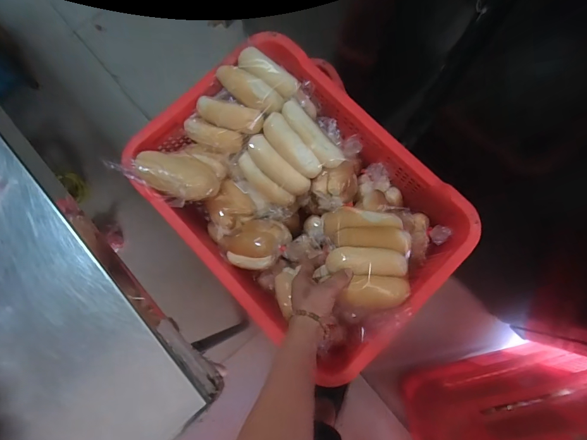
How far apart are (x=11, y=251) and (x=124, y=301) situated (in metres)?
0.139

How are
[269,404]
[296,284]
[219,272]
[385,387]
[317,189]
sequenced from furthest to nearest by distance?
[385,387] > [317,189] > [219,272] > [296,284] > [269,404]

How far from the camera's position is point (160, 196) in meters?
0.584

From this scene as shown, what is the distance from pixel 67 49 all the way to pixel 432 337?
1.574 meters

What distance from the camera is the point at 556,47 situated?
736mm

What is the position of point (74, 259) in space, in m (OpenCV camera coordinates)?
(-0.235, 0.043, 0.402)

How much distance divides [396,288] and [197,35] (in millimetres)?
1149

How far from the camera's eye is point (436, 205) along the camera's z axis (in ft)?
2.003

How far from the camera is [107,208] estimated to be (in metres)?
1.178

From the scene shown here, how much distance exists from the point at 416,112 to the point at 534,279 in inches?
21.41

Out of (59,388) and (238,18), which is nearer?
(59,388)

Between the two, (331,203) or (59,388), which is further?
(331,203)

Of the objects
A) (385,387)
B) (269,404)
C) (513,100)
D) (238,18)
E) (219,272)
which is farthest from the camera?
(238,18)

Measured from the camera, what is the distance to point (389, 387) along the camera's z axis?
1010 millimetres

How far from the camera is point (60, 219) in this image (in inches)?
16.15

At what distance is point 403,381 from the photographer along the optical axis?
1011mm

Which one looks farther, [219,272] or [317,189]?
[317,189]

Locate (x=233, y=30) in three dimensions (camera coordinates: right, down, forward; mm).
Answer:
(-197, -634, 1218)

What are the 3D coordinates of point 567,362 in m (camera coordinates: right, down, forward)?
(0.591, 0.308, 0.756)

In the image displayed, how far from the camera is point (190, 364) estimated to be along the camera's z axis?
0.388 meters

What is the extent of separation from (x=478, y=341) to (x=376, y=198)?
0.675 m

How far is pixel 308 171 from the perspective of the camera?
1.991ft

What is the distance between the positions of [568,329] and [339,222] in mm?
640
